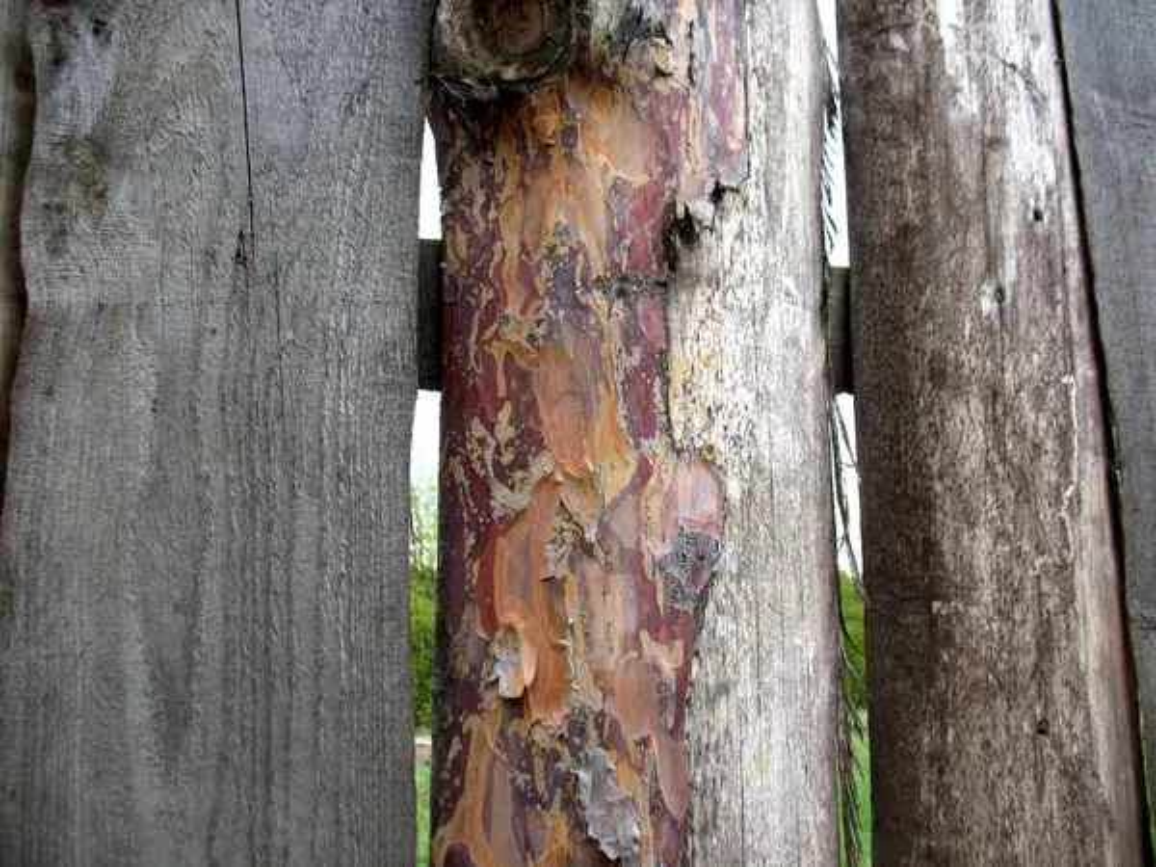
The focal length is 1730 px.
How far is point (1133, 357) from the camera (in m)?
0.676
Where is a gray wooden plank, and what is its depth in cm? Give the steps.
Position in the image: (430, 316)
Opposite edges: (430, 241), (430, 390)
Apparent span = 390 − 241 = 149 px
True span ≈ 5.5 cm
Distance = focal length × true span / apparent span = 1730 × 5.5 / 149 = 63.9 cm
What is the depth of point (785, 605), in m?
0.637
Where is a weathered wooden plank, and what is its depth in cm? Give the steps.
Position in the image: (839, 328)
Opposite edges: (835, 268), (842, 394)
Apparent span = √((842 − 835)² + (394 − 268)²) = 126 px
True span ≈ 5.0 cm
Distance = focal length × true span / apparent span = 1730 × 5.0 / 126 = 68.7 cm
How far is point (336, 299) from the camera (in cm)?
63.2
